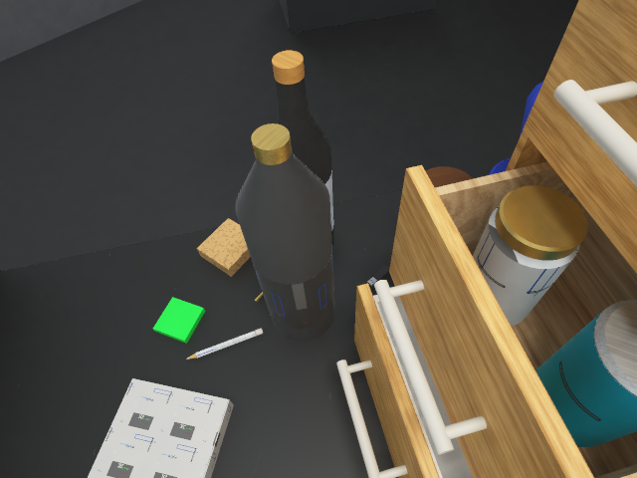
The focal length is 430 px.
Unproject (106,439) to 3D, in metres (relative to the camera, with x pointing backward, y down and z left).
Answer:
(-0.483, 0.225, 0.238)

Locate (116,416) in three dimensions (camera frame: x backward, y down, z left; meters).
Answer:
(-0.497, 0.205, 0.233)

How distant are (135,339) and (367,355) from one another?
31.8cm

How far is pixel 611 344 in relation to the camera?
0.25 m

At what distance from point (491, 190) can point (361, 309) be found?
172 mm

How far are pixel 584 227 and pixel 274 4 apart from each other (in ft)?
8.23

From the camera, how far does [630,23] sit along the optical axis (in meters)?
0.20

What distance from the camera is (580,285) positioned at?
15.80 inches

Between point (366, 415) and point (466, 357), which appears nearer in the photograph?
point (466, 357)

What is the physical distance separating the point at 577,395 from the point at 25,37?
2810 millimetres

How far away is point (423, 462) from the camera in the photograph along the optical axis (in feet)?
1.11

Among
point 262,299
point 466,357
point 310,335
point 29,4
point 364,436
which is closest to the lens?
point 466,357

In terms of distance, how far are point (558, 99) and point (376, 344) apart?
0.26m

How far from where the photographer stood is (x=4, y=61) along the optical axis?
7.245 ft

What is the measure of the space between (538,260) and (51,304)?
62.6 centimetres

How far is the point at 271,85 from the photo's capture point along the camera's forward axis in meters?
1.98

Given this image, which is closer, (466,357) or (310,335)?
(466,357)

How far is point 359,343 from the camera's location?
0.51 metres

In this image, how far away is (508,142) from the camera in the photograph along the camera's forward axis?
5.539 ft

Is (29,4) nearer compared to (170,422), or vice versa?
(170,422)

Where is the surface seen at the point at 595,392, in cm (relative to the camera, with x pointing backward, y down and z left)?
(-26.1, 9.3, -16.8)

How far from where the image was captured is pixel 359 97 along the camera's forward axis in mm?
1896

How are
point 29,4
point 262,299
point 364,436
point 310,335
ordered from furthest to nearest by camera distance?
point 29,4 → point 262,299 → point 310,335 → point 364,436
